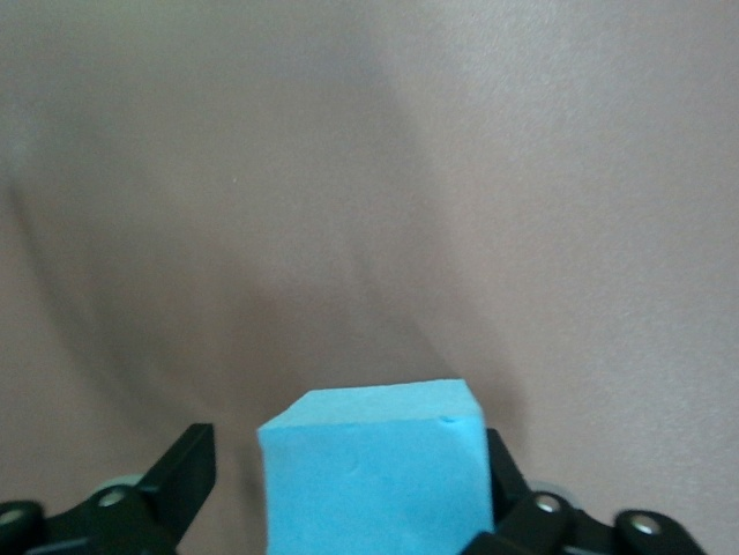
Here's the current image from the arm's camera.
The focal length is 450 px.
Give me the fingertip distance to the light blue block. (in inches)
1.9 in
